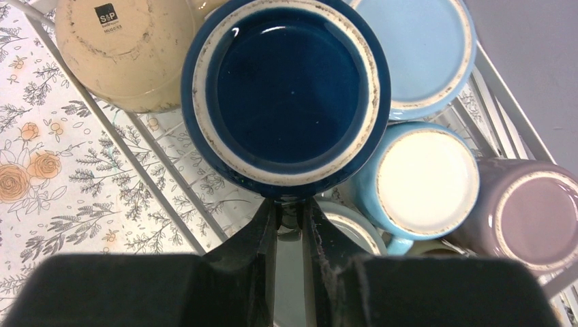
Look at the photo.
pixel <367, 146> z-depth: 116 millimetres
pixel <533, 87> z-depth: 340 millimetres
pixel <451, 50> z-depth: 198 millimetres
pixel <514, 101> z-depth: 225 millimetres
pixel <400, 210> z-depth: 197 millimetres
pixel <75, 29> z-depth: 179 millimetres
